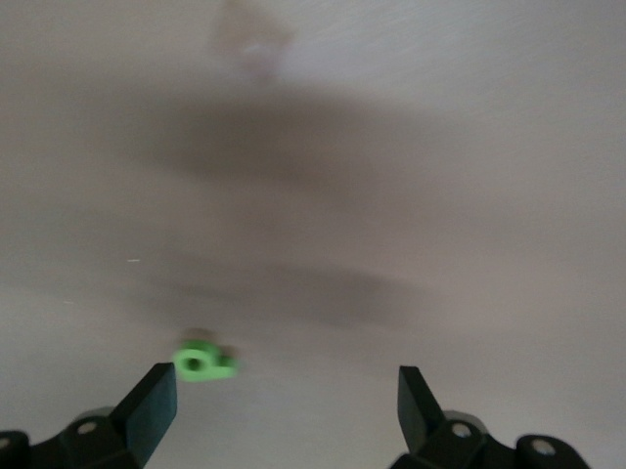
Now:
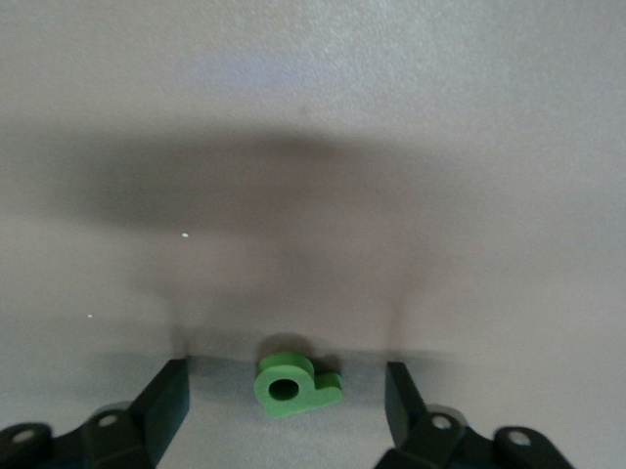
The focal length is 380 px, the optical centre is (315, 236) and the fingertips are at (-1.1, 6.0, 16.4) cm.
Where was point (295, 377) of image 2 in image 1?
[201, 357]
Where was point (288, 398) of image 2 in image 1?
[197, 370]
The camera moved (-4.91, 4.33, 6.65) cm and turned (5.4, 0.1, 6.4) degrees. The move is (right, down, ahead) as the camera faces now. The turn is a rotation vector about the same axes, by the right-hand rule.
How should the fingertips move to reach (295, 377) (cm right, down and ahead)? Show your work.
In image 1: (201, 357)
Lens distortion: small
Without the rotation = (201, 357) rotated by (-5.4, -0.1, -6.4) degrees = (213, 410)
Shift in x = 213 − 295 = -82 px
Pixels from centre = 213 − 315 = -102 px
Depth = (focal length × move right − pixels from centre × move ahead) / shift = (380 × (-4.91) − (-102) × 6.65) / (-82) = (-1865.8 − (-678.3)) / (-82) = -1187.5 / (-82) = 14.5 cm
Right of the camera = (x − centre x) × depth / focal length = (295 − 315) × 14.5 / 380 = -0.8 cm
Down from the camera = (y − centre y) × depth / focal length = (377 − 236) × 14.5 / 380 = 5.4 cm
From the fingertips = (right, down, depth) − fingertips = (-0.8, 5.4, 14.5) − (-1.1, 6.0, 16.4) = (0.3, -0.6, -1.9) cm
Between the fingers? yes
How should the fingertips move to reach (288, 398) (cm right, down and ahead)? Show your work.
In image 1: (197, 370)
Lens distortion: small
Without the rotation = (197, 370) rotated by (-5.4, -0.1, -6.4) degrees = (210, 425)
Shift in x = 210 − 288 = -78 px
Pixels from centre = 210 − 315 = -105 px
Depth = (focal length × move right − pixels from centre × move ahead) / shift = (380 × (-4.91) − (-105) × 6.65) / (-78) = (-1865.8 − (-698.25)) / (-78) = -1167.55 / (-78) = 15.0 cm
Right of the camera = (x − centre x) × depth / focal length = (288 − 315) × 15.0 / 380 = -1.1 cm
Down from the camera = (y − centre y) × depth / focal length = (398 − 236) × 15.0 / 380 = 6.4 cm
From the fingertips = (right, down, depth) − fingertips = (-1.1, 6.4, 15.0) − (-1.1, 6.0, 16.4) = (0.0, 0.4, -1.4) cm
Between the fingers? yes
